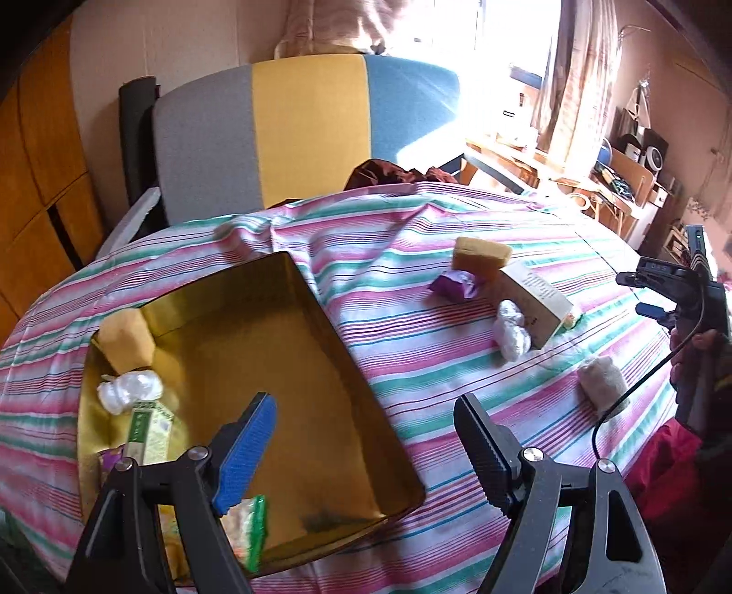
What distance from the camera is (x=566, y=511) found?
0.525 feet

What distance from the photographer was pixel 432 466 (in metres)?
0.195

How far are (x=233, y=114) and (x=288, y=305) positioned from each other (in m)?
0.790

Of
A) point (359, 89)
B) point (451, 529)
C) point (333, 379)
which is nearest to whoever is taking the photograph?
point (451, 529)

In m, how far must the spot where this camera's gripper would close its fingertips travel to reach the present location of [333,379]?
0.126

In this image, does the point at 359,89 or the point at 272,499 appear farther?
the point at 359,89

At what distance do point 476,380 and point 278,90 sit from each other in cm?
95.2

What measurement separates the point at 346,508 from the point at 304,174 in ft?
3.029

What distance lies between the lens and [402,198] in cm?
42.8

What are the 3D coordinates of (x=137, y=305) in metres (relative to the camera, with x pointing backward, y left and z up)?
(-0.314, 0.331, 0.020)

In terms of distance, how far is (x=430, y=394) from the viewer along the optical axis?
24.4cm

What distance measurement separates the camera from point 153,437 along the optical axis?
0.175 m

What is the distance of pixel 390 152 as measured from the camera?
0.853m

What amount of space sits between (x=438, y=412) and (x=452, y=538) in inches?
4.38

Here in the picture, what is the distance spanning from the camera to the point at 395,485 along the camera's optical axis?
0.190 metres

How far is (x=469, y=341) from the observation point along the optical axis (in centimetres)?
28.8

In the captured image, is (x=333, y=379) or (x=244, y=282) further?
(x=244, y=282)

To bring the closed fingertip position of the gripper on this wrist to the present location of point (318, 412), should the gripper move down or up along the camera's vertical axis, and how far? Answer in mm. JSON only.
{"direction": "down", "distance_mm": 45}

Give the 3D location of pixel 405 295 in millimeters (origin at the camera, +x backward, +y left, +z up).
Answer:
(-330, -49, 29)

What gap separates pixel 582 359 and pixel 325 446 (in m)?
0.318

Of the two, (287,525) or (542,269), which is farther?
(542,269)

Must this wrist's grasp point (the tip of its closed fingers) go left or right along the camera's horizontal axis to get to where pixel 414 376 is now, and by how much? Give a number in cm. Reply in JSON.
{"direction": "right", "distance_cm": 4.8}

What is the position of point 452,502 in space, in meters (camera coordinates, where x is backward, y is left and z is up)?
(-0.177, -0.069, -0.141)

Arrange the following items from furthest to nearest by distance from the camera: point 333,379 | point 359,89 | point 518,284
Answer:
point 359,89, point 518,284, point 333,379

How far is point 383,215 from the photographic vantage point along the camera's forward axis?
43.1 centimetres

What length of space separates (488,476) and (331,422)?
172 mm

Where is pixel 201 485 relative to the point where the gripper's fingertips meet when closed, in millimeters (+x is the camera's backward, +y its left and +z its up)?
(74, 43, -10)
